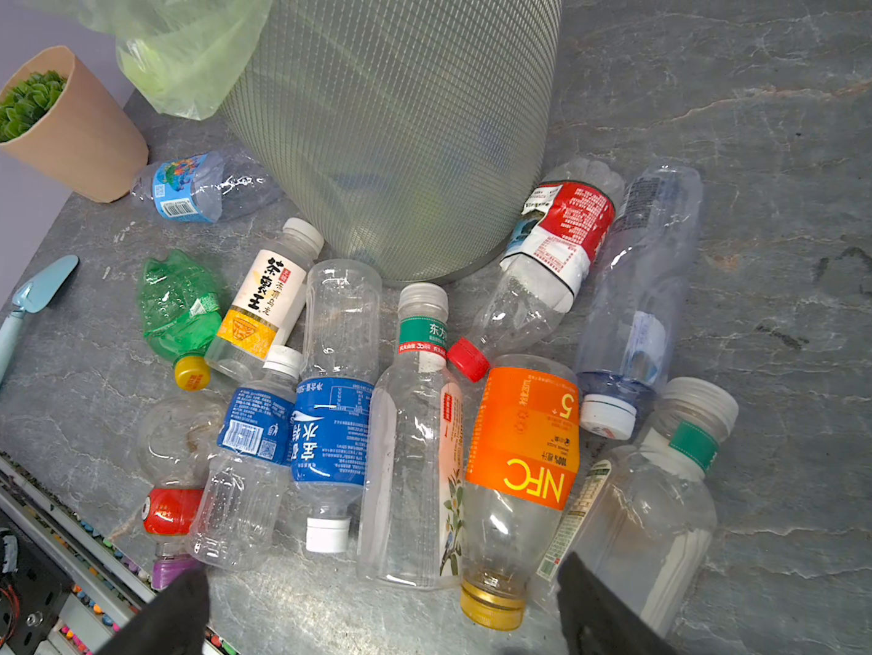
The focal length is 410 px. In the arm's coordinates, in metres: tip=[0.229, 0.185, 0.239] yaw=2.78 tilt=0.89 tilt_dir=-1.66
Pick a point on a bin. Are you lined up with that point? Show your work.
Bin: at (393, 127)
Where the gripper would land if it went straight down: (474, 551)
Offset right in the image ≈ -0.009 m
Offset up in the image ≈ 0.194 m
Image right, in the arm's axes = (cos(yaw), sin(yaw)) = (cos(2.78), sin(2.78)) = (-0.935, 0.354)
Image up, in the arm's axes = (-sin(yaw), cos(yaw)) = (-0.354, -0.935)
Move = offset right × image right + offset up × image up = -0.009 × (-0.935, 0.354) + 0.194 × (-0.354, -0.935) = (-0.060, -0.185) m
Target = tip + move = (0.229, 0.185) + (-0.060, -0.185) = (0.169, 0.000) m
Distance to move = √((-0.060)² + (-0.185)²) = 0.194 m
Lined up (within 0.02 m)? 0.194 ≥ 0.02, so no
